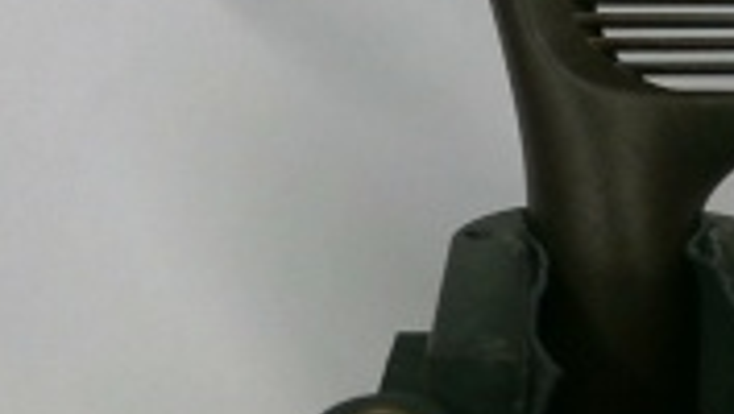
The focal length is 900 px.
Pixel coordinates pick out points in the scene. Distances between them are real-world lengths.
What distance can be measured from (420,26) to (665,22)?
0.422ft

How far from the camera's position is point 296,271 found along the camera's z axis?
195mm

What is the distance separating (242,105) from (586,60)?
0.133 m

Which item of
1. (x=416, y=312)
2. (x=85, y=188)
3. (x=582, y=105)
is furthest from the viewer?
(x=85, y=188)

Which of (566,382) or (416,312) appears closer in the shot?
(566,382)

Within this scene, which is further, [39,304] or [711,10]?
[39,304]

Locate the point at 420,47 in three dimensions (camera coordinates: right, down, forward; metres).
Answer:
(0.013, -0.037, 0.213)

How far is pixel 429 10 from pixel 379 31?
0.013 m

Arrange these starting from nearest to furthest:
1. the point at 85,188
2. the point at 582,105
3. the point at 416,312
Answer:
the point at 582,105
the point at 416,312
the point at 85,188

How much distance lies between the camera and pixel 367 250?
194 mm

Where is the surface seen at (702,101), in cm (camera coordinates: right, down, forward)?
(3.3, -1.1, 8.6)

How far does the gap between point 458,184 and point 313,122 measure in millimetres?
36

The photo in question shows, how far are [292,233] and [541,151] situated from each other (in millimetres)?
112

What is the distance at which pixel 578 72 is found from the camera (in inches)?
3.52

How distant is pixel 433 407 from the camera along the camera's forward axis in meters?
0.071

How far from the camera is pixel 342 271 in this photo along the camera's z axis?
0.193 meters

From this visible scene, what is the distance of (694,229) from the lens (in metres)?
0.089

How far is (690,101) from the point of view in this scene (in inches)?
3.39

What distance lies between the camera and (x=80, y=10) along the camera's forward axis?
0.230 m

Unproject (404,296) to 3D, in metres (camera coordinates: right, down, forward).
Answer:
(0.008, 0.019, 0.189)

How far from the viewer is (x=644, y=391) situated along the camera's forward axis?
0.086 m

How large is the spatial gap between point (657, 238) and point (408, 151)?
0.387 feet
